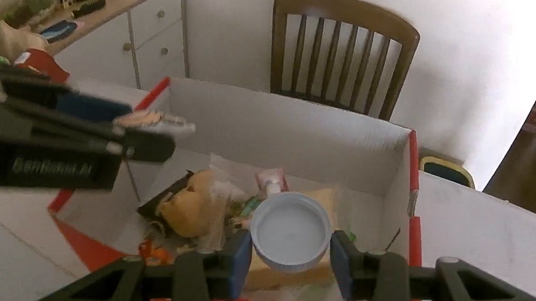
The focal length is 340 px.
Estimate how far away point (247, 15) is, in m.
1.037
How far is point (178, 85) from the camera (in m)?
0.351
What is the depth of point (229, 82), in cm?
122.3
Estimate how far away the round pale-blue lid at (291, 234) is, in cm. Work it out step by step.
Actual span ≈ 3.7 cm
Edge pixels: (281, 192), (301, 271)
Apparent span = √((301 − 281)² + (271 − 192)²) = 81 px
Distance from the camera = focal length × actual span ÷ apparent span = 340 × 3.7 ÷ 81 = 15.5 cm
